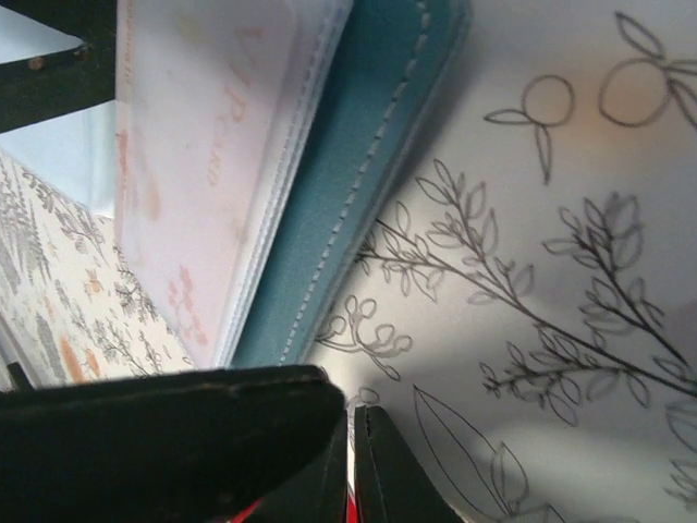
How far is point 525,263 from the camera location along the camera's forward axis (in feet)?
0.206

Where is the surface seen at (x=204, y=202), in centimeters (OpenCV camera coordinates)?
(-2.8, -1.1, 9.0)

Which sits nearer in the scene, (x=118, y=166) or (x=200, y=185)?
(x=200, y=185)

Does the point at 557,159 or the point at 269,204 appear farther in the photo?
the point at 269,204

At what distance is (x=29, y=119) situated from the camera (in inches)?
4.15

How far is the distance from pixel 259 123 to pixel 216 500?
0.052 meters

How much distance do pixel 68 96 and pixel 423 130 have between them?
0.280ft

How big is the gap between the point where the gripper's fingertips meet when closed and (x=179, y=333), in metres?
0.051

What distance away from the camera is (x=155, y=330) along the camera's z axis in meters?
0.172

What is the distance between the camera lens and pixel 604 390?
6.0 cm

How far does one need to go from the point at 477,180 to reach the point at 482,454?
46 mm

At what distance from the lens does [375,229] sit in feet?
0.265

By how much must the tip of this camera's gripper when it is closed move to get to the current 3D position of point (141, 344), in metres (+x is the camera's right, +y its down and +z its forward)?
(-0.086, -0.001, 0.093)

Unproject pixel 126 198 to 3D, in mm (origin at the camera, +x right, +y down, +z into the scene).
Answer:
(-53, -15, 112)

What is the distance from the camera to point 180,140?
0.089 metres

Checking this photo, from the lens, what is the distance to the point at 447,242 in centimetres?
7.1

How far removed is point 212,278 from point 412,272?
43mm

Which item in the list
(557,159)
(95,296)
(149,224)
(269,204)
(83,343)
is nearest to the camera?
(557,159)

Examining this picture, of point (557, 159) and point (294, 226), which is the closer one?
point (557, 159)

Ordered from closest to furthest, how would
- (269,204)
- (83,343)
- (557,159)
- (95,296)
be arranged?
(557,159), (269,204), (95,296), (83,343)

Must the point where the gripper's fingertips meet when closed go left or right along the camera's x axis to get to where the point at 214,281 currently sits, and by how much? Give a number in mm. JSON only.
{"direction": "left", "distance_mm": 30}

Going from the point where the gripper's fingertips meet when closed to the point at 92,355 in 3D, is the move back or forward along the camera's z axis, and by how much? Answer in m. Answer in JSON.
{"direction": "forward", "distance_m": 0.160}

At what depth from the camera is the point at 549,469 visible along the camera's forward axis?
69 millimetres

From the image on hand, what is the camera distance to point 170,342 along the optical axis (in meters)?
0.164

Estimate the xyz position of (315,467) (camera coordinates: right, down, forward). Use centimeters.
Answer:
(-0.5, 2.9, 6.6)

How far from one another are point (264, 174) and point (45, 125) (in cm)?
9.3

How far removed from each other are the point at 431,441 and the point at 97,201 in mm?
111
